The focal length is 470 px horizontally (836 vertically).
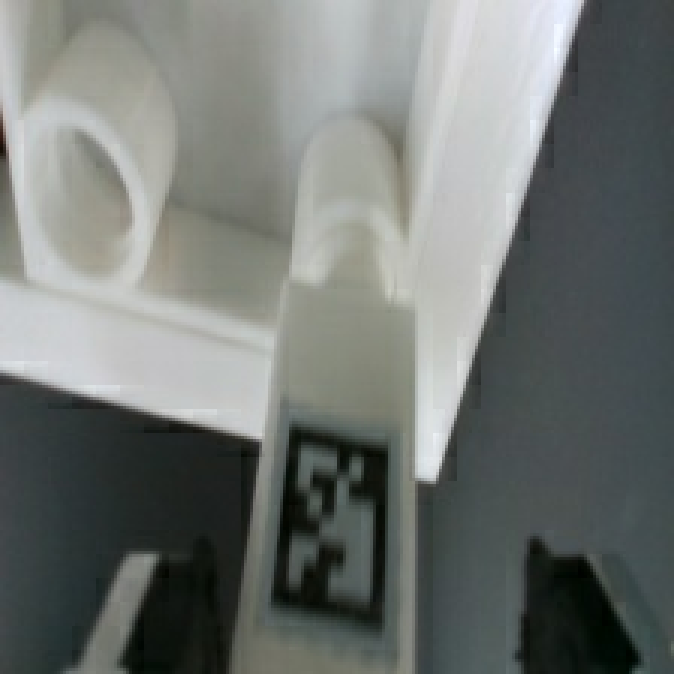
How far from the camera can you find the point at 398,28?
0.127m

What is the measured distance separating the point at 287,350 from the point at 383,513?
28mm

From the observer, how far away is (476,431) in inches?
7.46

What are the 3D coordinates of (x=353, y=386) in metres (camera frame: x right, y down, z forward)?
(0.002, 0.007, 0.100)

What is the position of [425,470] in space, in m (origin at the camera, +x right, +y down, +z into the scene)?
(0.027, 0.025, 0.153)

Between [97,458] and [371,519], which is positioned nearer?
[371,519]

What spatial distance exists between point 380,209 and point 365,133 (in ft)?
0.062

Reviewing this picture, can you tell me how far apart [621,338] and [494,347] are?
1.76 inches

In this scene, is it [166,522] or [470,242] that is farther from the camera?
[166,522]

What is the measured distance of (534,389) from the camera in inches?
7.11

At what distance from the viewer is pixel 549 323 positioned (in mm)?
169

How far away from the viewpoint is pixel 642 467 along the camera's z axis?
0.197 meters

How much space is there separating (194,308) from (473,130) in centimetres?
7.8

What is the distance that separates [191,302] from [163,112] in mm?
30

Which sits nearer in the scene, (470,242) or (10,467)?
(470,242)

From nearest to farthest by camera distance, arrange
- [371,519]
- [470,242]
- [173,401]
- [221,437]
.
1. [371,519]
2. [470,242]
3. [173,401]
4. [221,437]

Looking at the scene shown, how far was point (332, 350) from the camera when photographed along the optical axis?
10.2 cm

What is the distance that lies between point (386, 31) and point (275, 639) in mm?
91

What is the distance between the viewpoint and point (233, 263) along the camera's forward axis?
141mm

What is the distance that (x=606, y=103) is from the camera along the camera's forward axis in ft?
0.453

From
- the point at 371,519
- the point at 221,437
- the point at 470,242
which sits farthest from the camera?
the point at 221,437

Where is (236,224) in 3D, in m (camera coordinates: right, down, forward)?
(-0.033, -0.019, 0.149)

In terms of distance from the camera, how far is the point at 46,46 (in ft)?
0.384
